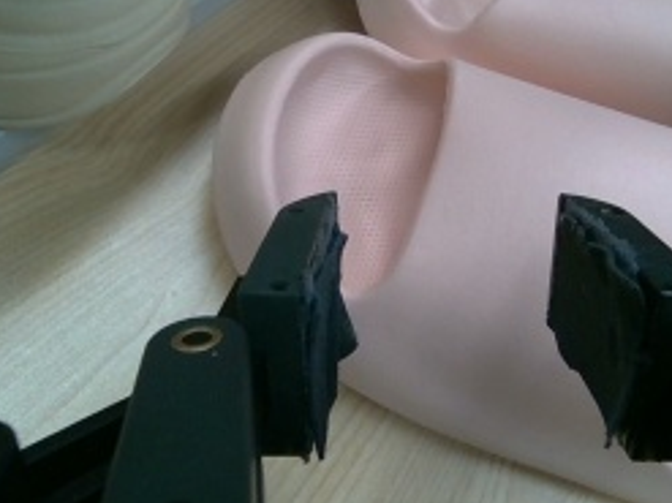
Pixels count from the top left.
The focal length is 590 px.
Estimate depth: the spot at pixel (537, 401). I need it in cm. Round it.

Its depth is about 16 cm.

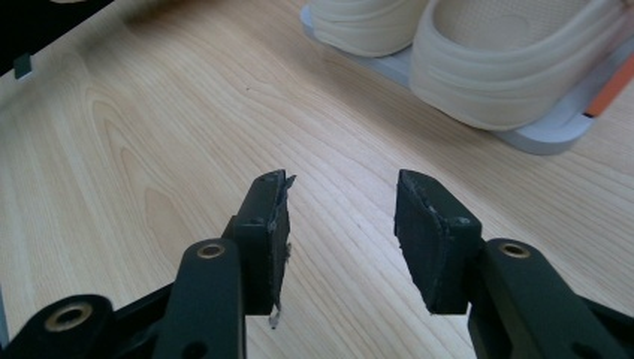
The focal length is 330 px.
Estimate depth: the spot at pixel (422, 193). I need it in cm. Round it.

Its depth is about 9 cm.

